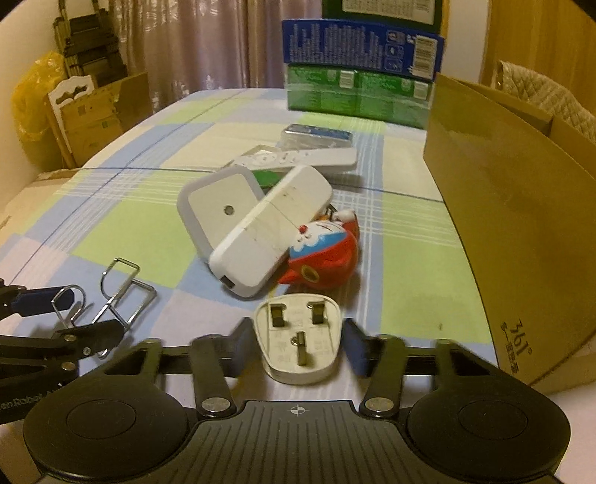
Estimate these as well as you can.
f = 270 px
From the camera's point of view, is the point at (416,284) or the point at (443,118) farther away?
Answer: point at (443,118)
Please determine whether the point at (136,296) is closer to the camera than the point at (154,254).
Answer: Yes.
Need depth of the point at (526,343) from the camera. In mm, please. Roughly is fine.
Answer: 115
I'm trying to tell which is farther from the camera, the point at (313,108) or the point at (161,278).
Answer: point at (313,108)
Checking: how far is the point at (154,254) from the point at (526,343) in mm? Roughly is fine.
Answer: 279
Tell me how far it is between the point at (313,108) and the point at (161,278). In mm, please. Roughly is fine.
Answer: 422
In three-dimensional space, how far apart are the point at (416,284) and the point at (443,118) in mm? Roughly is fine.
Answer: 207
